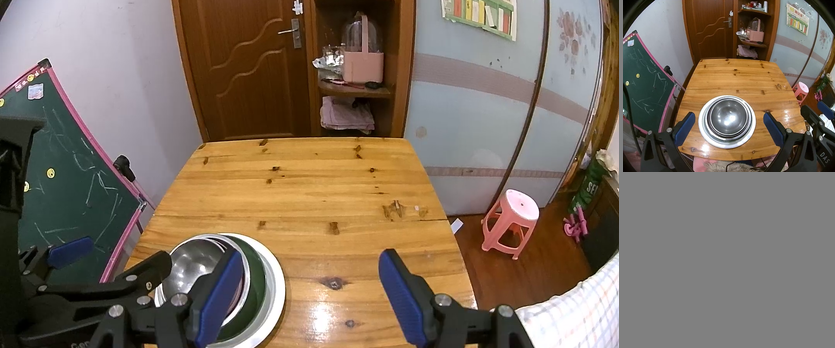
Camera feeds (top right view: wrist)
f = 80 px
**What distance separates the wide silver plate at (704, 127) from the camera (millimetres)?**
about 284 mm

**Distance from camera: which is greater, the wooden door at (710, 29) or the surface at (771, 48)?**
the wooden door at (710, 29)

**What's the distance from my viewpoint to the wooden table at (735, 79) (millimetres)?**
about 474 mm

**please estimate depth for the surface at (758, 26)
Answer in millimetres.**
about 689 mm

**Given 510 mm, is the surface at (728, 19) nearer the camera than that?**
no

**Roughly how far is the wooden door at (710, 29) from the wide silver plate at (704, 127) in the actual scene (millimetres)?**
about 1467 mm

